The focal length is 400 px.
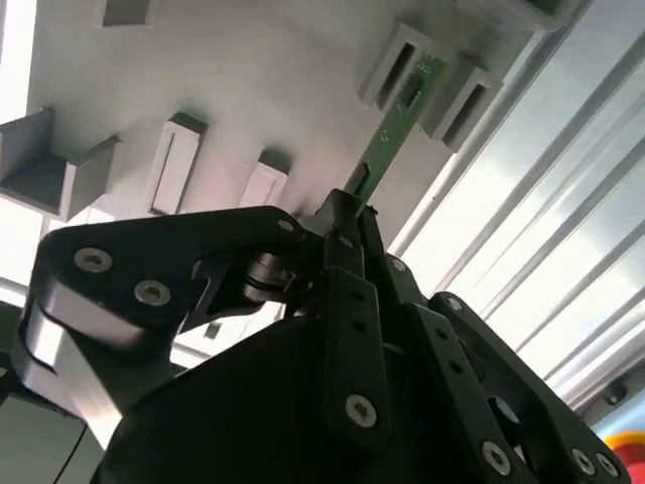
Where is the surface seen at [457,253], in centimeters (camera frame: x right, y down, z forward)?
(8.4, 0.9, 24.7)

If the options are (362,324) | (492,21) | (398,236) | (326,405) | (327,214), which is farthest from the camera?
(398,236)

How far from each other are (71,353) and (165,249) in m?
0.03

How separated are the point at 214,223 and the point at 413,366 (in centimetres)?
6.0

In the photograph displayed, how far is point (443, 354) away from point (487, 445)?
2.3cm

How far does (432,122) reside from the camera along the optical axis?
18.7 centimetres

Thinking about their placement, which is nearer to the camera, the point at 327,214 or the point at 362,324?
the point at 362,324

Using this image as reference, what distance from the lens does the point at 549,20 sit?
5.67 inches

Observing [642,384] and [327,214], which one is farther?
[642,384]

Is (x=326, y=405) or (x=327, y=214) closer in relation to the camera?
(x=326, y=405)

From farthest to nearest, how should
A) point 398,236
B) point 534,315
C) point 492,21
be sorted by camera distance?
point 534,315 > point 398,236 > point 492,21

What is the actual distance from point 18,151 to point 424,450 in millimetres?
216

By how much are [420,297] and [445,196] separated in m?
0.12

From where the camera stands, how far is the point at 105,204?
8.95 inches

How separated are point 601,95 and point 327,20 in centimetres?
14.1

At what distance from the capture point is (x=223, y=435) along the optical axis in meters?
0.06

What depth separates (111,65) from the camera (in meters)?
0.19

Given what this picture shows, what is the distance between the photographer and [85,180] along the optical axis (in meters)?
0.19

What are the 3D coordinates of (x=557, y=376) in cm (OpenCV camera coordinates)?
(18.0, 10.4, 30.0)

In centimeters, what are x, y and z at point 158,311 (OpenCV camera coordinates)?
(-2.9, 1.3, 7.2)

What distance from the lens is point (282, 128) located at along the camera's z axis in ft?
0.66

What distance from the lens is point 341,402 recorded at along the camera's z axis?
0.214ft

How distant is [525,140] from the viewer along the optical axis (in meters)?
0.21
